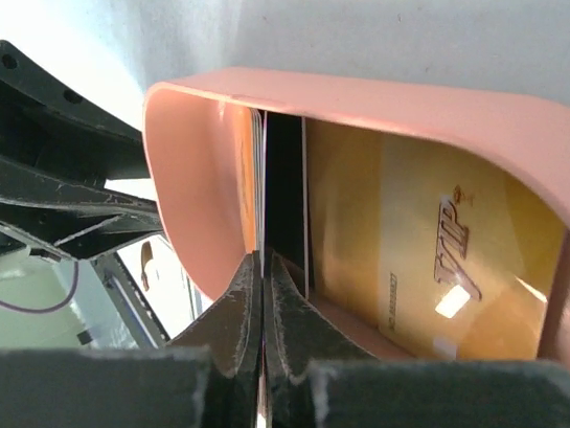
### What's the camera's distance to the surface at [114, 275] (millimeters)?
approx. 561 millimeters

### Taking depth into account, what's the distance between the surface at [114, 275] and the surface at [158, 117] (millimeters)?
approx. 410 millimeters

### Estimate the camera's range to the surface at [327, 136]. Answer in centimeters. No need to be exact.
approx. 16 centimeters

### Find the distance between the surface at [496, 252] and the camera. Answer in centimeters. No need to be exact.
approx. 12 centimeters

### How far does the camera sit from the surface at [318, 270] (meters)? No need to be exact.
approx. 0.19 meters

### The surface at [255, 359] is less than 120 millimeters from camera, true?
yes

